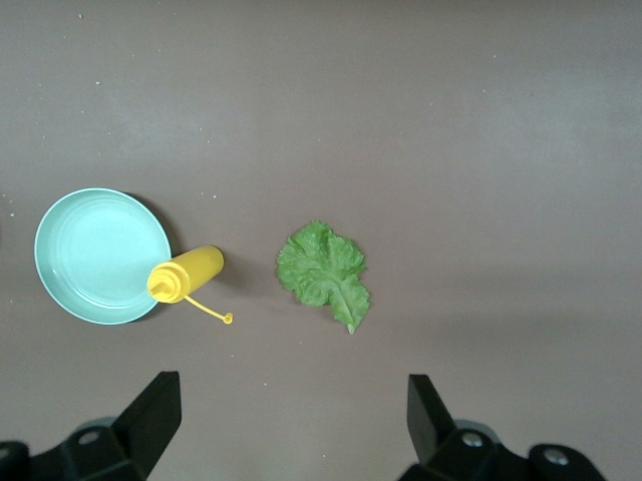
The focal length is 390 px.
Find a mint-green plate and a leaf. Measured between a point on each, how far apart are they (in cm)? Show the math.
Mint-green plate: pixel (101, 243), depth ≈ 56.6 cm
Leaf: pixel (319, 265), depth ≈ 55.2 cm
Offset across the image ≈ 32.1 cm
Depth offset = 56.6 − 55.2 = 1.4 cm
Distance = √(offset across the image² + depth offset²) = √(32.1² + 1.4²) = 32.1 cm
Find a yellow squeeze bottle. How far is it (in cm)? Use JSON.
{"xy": [179, 276], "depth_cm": 41.8}
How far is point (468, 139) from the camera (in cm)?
53.0
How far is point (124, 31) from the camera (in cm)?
52.6
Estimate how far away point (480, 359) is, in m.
0.575
